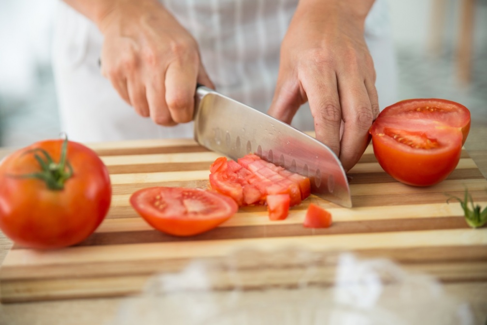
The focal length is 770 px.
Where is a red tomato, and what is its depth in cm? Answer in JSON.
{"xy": [182, 209], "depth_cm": 58.4}
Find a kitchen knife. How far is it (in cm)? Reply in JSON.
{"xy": [267, 142], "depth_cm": 67.2}
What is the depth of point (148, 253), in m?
0.567
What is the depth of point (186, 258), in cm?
56.1
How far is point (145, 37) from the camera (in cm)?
73.9
